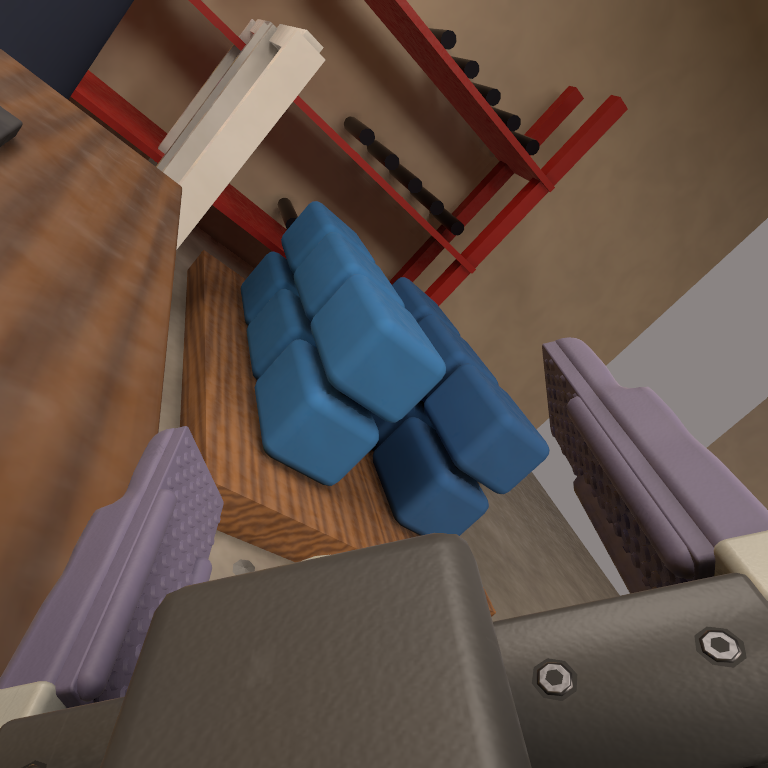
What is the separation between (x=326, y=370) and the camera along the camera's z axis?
189.7 centimetres

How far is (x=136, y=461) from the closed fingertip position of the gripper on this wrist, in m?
0.212

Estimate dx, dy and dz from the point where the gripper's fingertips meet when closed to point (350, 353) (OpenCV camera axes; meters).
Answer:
(-0.104, -0.109, 1.679)

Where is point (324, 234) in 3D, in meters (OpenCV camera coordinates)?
(-0.268, -0.673, 2.595)

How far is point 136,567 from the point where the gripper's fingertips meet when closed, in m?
0.069

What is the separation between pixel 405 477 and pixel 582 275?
3380 mm

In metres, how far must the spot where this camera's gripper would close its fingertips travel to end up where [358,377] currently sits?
1.703

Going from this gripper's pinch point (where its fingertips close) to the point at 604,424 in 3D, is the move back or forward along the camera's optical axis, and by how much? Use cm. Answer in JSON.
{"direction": "back", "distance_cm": 4.4}

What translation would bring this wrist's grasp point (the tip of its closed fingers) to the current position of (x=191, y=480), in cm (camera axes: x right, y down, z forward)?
(-4.7, 1.3, -1.0)

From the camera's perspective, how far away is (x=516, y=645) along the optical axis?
0.219 ft

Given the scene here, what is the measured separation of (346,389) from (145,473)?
1742mm

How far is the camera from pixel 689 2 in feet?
13.169

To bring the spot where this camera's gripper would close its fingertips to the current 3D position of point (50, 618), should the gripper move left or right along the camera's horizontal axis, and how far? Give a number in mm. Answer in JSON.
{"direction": "left", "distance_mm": 56}

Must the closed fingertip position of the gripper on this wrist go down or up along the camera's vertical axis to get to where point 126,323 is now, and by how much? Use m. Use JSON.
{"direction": "up", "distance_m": 0.056}

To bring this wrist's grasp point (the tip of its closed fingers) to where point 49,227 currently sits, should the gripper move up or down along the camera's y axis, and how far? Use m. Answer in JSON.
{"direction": "up", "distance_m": 0.134}

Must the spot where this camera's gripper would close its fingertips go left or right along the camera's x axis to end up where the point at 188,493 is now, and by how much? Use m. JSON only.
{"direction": "left", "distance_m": 0.046}

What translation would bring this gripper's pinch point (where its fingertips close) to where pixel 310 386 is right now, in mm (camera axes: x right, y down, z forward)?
(-244, -3, 1776)

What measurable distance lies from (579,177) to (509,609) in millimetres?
3305

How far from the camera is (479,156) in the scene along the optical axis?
421.1 cm

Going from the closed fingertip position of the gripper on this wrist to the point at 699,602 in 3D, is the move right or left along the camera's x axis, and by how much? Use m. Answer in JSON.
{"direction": "right", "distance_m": 0.039}
